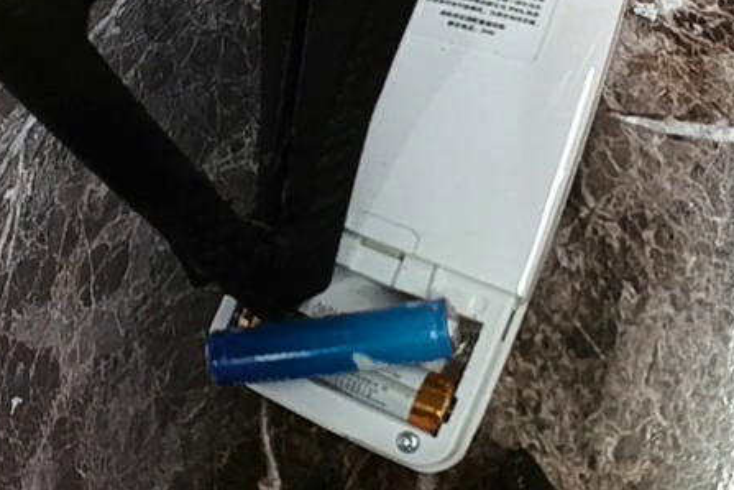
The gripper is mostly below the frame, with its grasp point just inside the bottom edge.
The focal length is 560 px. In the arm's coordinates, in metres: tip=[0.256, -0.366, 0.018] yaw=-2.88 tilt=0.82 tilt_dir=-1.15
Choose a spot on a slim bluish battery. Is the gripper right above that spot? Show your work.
Slim bluish battery: at (412, 332)
Where the gripper would land: (425, 477)
Gap right in the picture ≈ 0.001 m
Gap up in the picture ≈ 0.026 m
Picture right, in the arm's axes = (cos(yaw), sin(yaw)) = (cos(-2.88), sin(-2.88)) = (-0.966, -0.259)
Picture up, in the arm's axes = (-sin(yaw), cos(yaw)) = (0.259, -0.966)
Move = gap right × picture right + gap up × picture up = 0.001 × (-0.966, -0.259) + 0.026 × (0.259, -0.966) = (0.006, -0.025) m
Goal = tip + move = (0.256, -0.366) + (0.006, -0.025) = (0.262, -0.391) m
Distance to move = √(0.006² + (-0.025)²) = 0.026 m
Lined up (within 0.02 m)? 0.026 ≥ 0.02, so no
